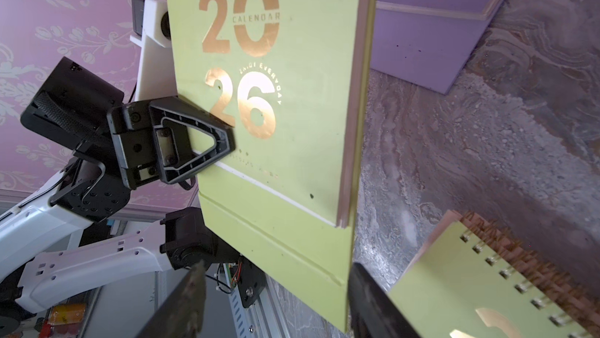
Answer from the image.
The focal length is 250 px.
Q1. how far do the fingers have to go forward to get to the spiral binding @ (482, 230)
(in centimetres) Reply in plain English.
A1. Measured along the approach axis, the fingertips are short of the spiral binding @ (482, 230) by 7.5 cm.

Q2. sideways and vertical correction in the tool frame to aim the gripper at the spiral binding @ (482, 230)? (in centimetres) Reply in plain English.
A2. The alignment correction needed for the spiral binding @ (482, 230) in the tool frame is 15.5 cm right and 5.3 cm down.

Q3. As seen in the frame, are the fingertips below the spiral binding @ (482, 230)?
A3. Yes.

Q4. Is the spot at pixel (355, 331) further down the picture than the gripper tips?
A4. Yes.

